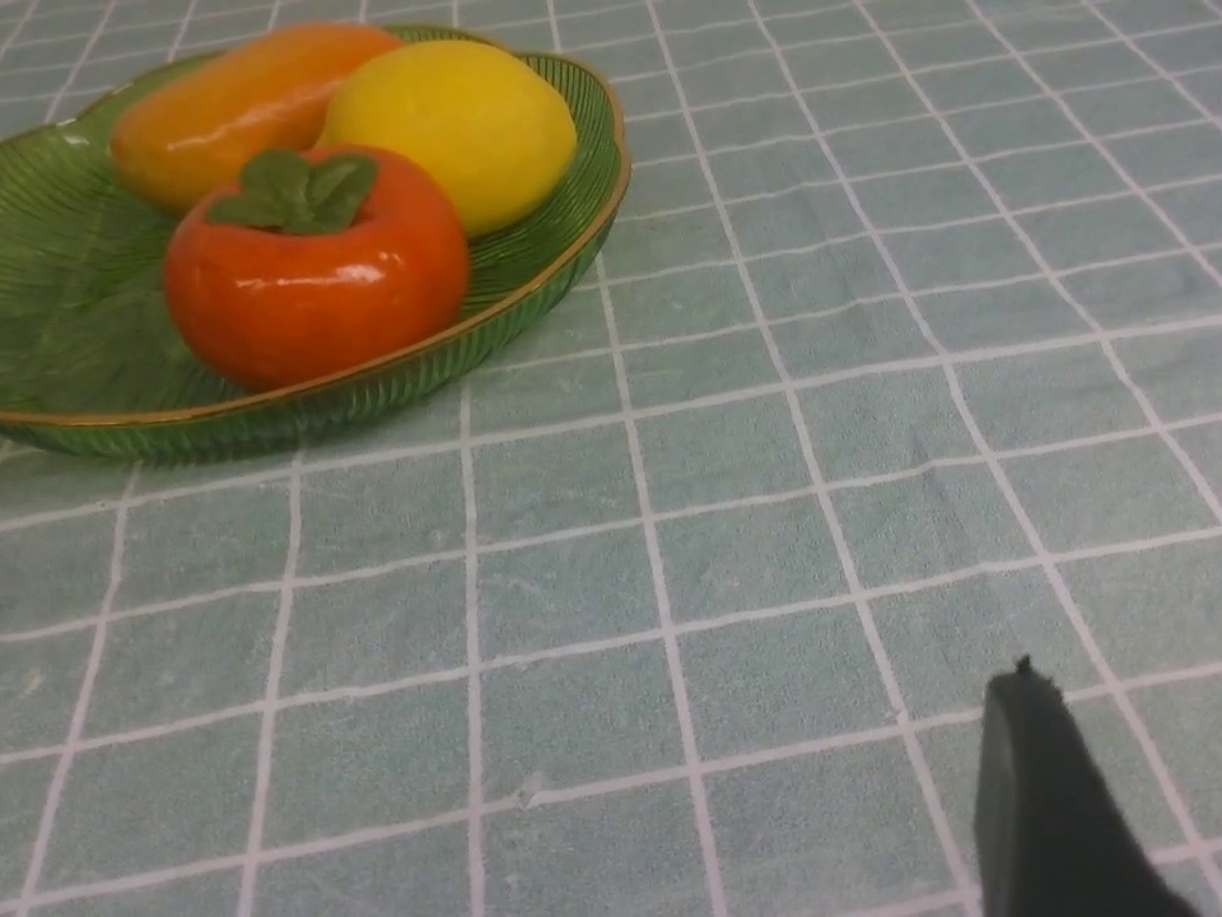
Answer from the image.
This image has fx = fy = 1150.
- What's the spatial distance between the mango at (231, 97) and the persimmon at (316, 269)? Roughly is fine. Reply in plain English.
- Around 0.14 meters.
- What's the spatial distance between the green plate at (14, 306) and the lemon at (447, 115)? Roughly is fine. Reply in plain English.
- Around 0.17 meters.
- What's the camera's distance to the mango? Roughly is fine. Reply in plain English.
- About 0.41 meters from the camera.
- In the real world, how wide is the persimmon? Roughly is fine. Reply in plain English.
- It's about 0.08 meters across.
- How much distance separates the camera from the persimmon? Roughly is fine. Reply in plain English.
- It's roughly 0.31 meters from the lens.
